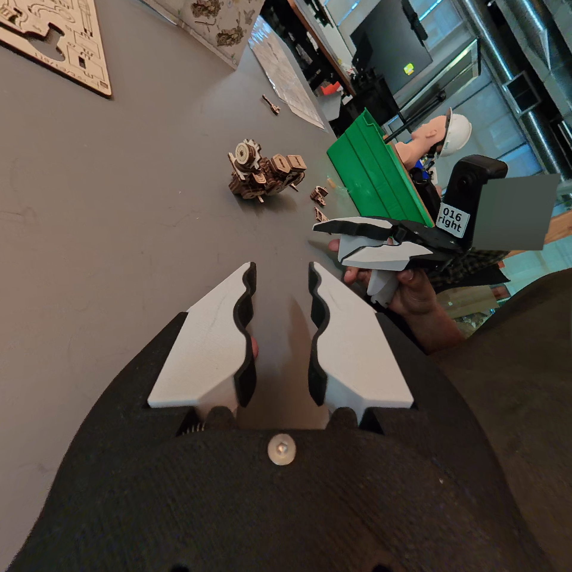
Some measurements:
I'd like the distance from the camera to the green bin located at (377, 173).
(A) 26.4 cm (B) 48.1 cm (C) 87.8 cm (D) 14.5 cm
B
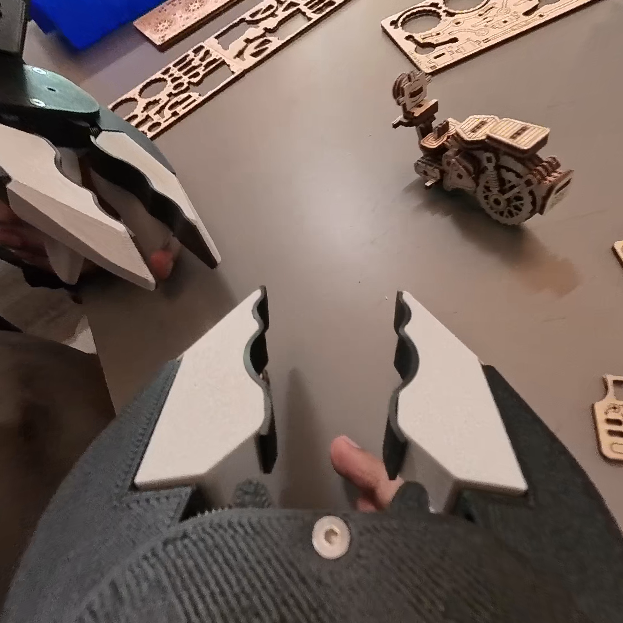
I'd like the distance from the camera to pixel (464, 78).
(A) 11.8 cm (B) 45.1 cm (C) 88.2 cm (D) 23.1 cm
D
